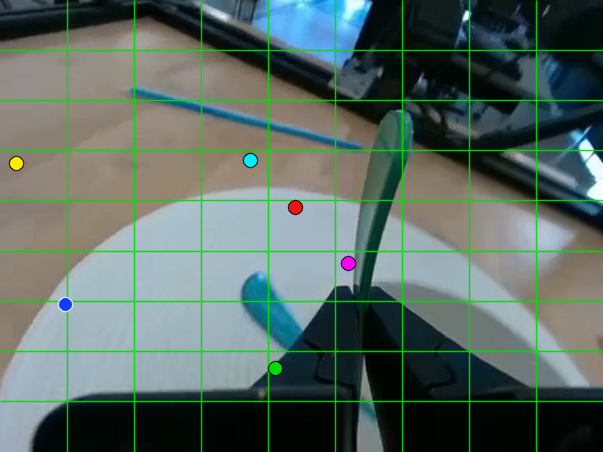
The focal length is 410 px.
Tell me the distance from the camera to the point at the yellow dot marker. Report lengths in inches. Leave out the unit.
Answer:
11.3
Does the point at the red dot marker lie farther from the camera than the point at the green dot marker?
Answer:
yes
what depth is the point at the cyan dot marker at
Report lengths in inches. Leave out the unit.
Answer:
15.4
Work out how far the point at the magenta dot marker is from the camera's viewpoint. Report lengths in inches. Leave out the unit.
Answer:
12.6
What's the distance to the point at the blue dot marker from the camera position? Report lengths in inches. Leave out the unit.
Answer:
8.5
